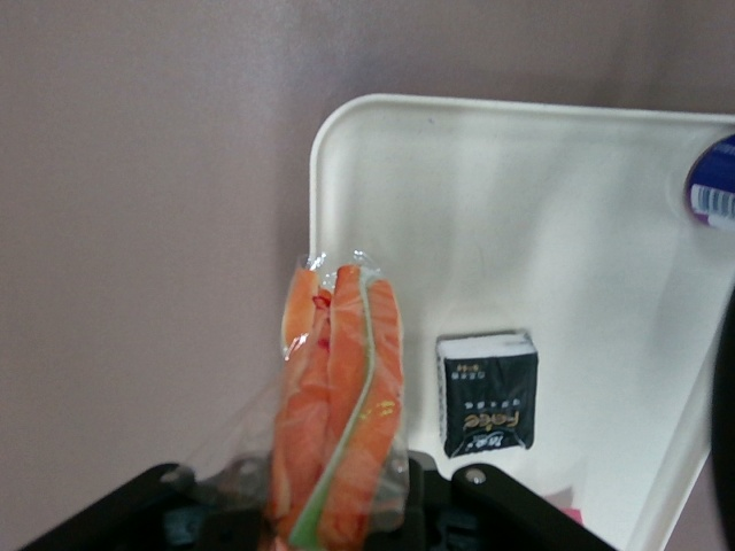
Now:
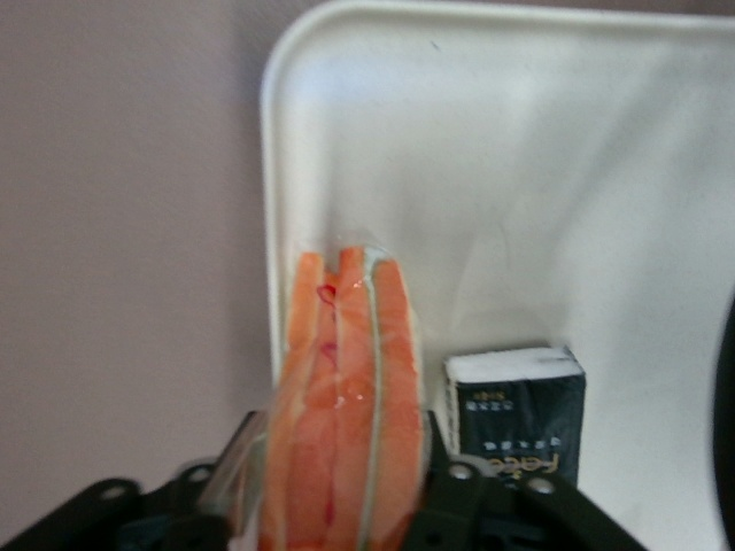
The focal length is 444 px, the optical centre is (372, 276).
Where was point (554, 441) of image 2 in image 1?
[515, 402]
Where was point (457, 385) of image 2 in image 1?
[445, 361]
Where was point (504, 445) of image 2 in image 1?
[479, 405]
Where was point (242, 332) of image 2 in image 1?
hidden
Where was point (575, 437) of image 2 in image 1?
[531, 399]
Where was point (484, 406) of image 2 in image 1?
[464, 376]
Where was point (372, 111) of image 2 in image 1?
[386, 165]
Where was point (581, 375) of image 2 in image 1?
[535, 354]
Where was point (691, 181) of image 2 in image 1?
[615, 215]
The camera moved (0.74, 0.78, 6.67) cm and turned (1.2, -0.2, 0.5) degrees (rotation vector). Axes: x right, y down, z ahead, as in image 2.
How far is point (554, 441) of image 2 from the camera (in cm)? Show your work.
Same point in image 1: (515, 402)
Lens distortion: small
Corrected for the turn = (515, 402) rotated by (-1.2, 0.2, -0.5) degrees = (519, 411)
Parallax in x = 519 − 554 = -35 px
Pixels from centre = 519 − 372 = 147 px
Depth = (focal length × move right − pixels from centre × move ahead) / parallax = (444 × 0.74 − 147 × 6.67) / (-35) = (328.56 − 980.49) / (-35) = -651.93 / (-35) = 18.6 cm
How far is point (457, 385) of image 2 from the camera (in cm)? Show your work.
Same point in image 1: (445, 361)
Lens distortion: small
Corrected for the turn = (445, 361) rotated by (-1.2, 0.2, -0.5) degrees = (448, 370)
Parallax in y = 370 − 385 = -15 px
Pixels from centre = 370 − 276 = 94 px
Depth = (focal length × move down − pixels from centre × move ahead) / parallax = (444 × 0.78 − 94 × 6.67) / (-15) = (346.32 − 626.98) / (-15) = -280.66 / (-15) = 18.7 cm
